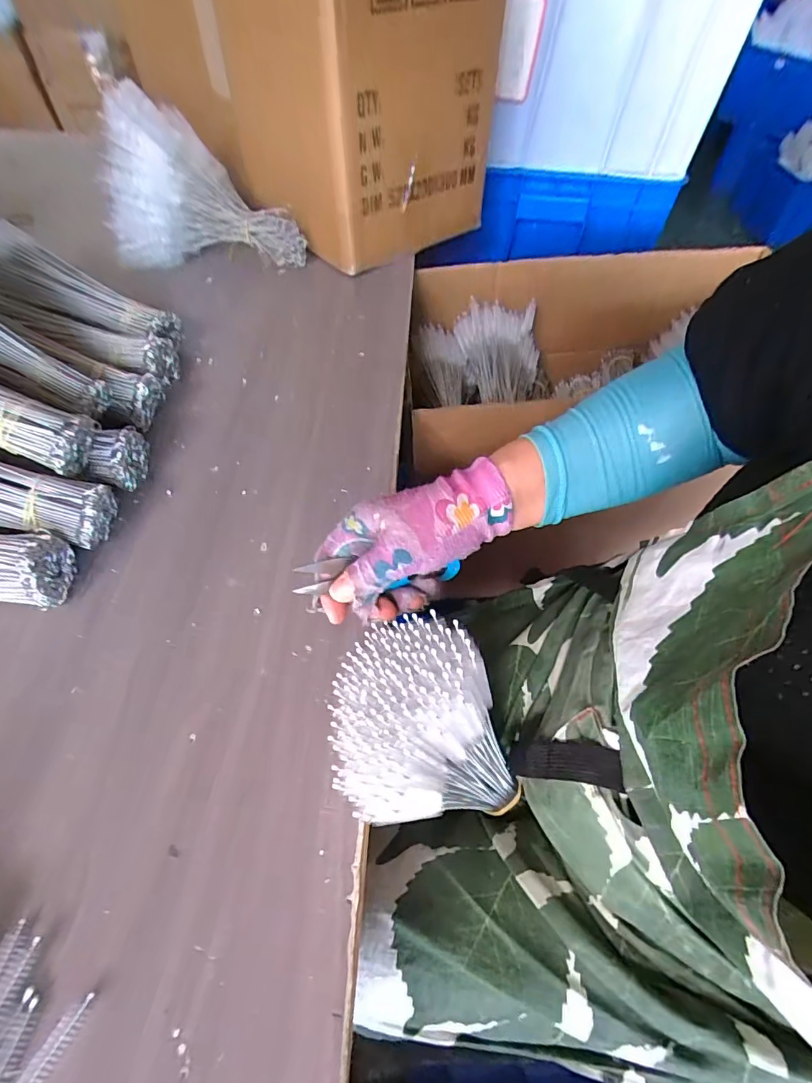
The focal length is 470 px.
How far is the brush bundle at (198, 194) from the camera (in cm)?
57.7
